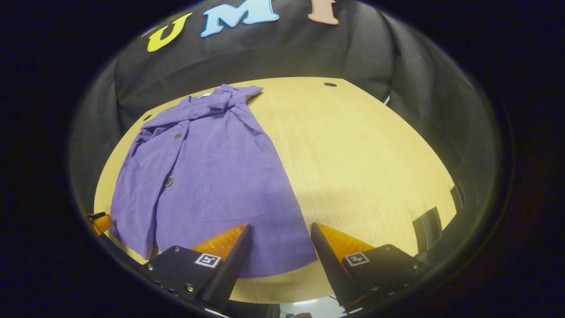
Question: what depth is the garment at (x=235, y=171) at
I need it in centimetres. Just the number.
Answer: 18.1

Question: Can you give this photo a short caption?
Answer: A robot gripper reaches toward clothing spread on a wooden table.

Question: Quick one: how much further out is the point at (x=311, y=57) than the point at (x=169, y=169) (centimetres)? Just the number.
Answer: 27.6

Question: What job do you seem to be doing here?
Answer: I seem to be handling a piece of clothing laid flat, perhaps to fold it.

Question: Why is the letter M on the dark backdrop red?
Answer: It isn't red; it's light blue.

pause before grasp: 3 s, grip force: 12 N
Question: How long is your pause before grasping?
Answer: My pause before grasping is 3 seconds.

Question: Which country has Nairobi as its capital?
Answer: Kenya

